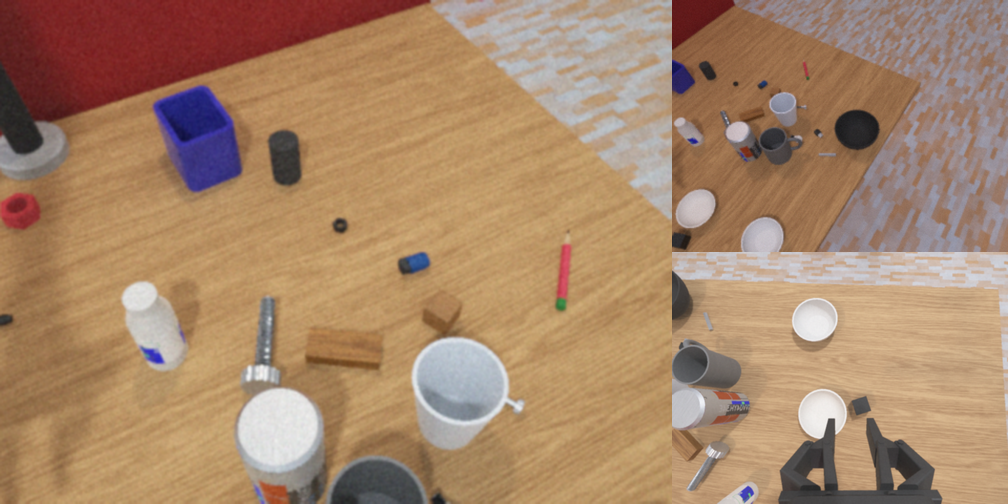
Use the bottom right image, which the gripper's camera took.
What's the camera's distance to the bowl at (820, 411)? Tell me briefly.
Answer:
Estimated at 35.3cm.
the depth at the block at (861, 405)? Tell me briefly.
Answer:
Estimated at 32.2cm.
The mug at (696, 365) nearer to the lens than the can at (707, 408)?
Answer:
Nope
Measured from the camera, is the spot at pixel (753, 273) farther than the bolt at (713, 453)?
Answer:
Yep
Give me the depth of the spot at pixel (959, 485). Tell me briefly.
Answer:
The camera is 31.7cm from the spot at pixel (959, 485).
Report the depth value at the spot at pixel (881, 356). Tell me briefly.
Answer:
The camera is 36.6cm from the spot at pixel (881, 356).
